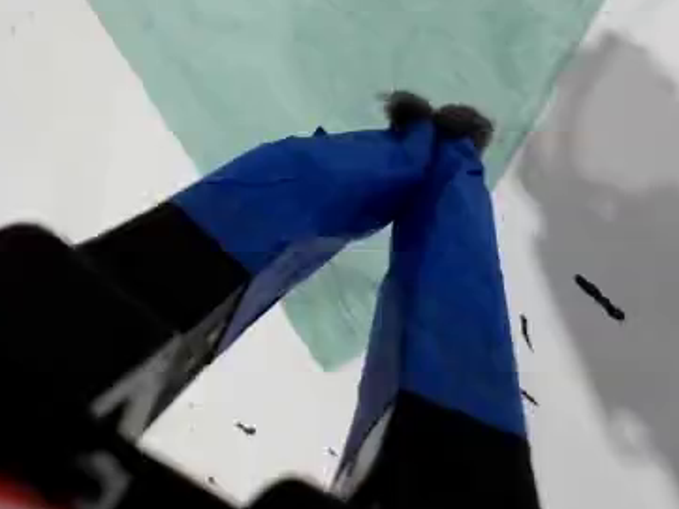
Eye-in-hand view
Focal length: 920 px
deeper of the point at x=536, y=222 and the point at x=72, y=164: point at x=72, y=164
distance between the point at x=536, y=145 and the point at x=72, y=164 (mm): 262
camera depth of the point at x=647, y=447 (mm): 233
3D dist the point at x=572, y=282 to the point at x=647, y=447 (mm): 46
